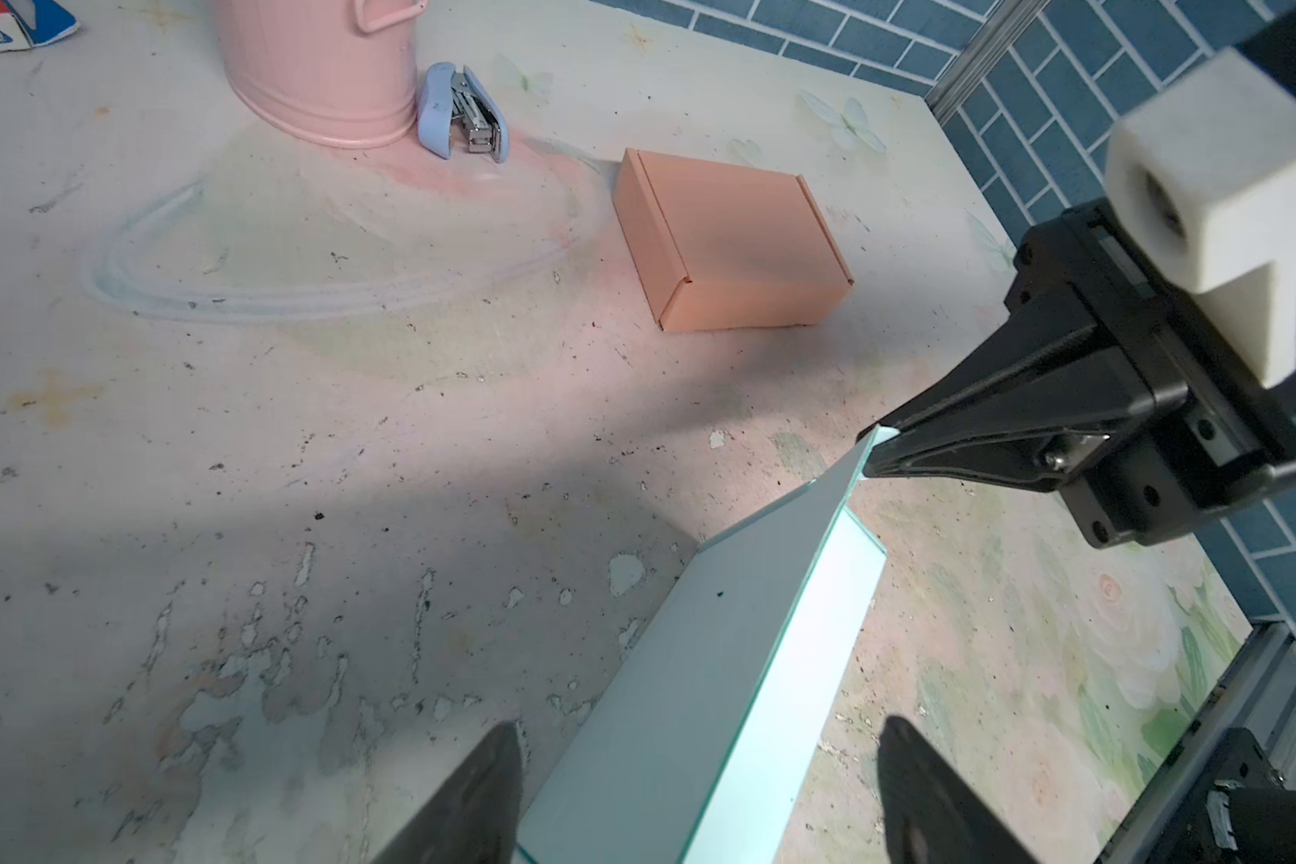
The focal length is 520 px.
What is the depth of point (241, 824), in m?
0.176
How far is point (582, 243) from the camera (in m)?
0.345
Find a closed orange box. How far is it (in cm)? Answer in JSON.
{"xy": [729, 244], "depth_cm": 34.3}
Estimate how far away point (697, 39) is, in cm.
52.2
